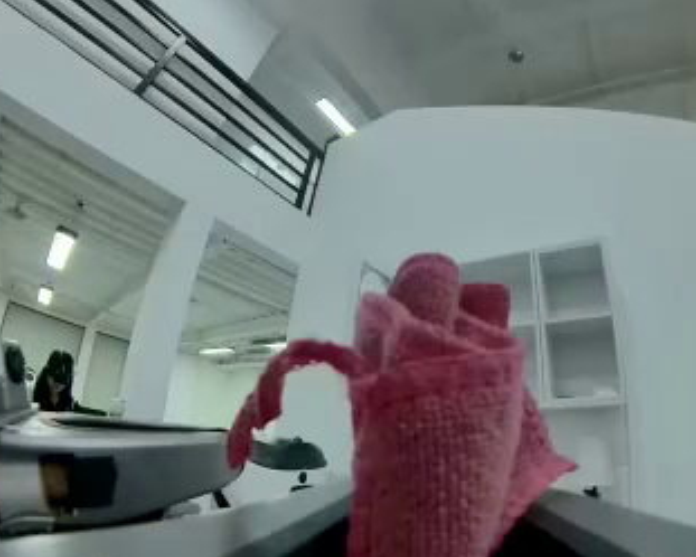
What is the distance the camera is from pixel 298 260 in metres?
2.693

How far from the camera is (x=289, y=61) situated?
161.45 inches

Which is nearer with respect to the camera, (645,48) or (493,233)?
(493,233)

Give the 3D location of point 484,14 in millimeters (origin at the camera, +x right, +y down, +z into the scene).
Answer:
(1409, -3196, 3297)

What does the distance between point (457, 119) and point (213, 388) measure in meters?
6.434

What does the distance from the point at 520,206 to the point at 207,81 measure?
2776mm

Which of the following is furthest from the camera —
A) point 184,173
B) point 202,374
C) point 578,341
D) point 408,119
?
point 202,374

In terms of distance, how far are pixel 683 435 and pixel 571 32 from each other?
179.07 inches

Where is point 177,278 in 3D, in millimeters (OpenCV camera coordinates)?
(-1026, -12, 2045)

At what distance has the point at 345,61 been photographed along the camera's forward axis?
4.192 m

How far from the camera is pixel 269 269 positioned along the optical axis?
3136 mm

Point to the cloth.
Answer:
(428, 488)

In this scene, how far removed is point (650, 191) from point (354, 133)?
2.504 meters

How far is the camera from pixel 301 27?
3737mm

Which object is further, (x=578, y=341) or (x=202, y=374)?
(x=202, y=374)

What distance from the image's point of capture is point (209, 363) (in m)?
6.806

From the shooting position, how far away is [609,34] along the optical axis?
2877 mm

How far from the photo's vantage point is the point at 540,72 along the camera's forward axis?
3.678m
